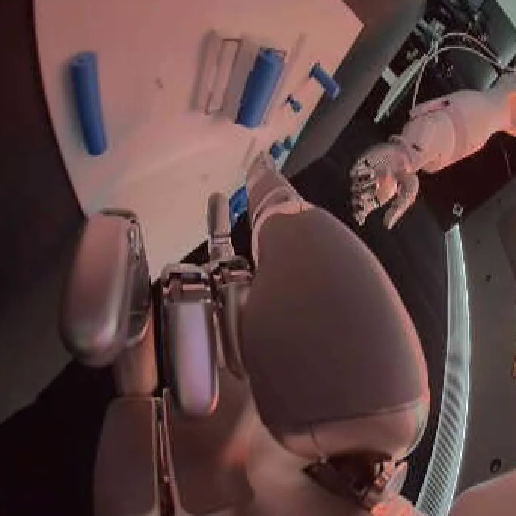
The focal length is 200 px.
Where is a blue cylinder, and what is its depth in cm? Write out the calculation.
Pixel: (264, 74)
Opposite edges: (244, 124), (274, 51)
Span in the image = sqrt((274 - 244)^2 + (124 - 51)^2) = 79 px
Physical span: about 6.1 cm
Depth = focal length * physical span / span in the image = 200 * 6.1 / 79 = 15.4 cm
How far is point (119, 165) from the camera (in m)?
0.134
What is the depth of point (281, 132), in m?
0.321
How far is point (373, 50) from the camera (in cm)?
33.9
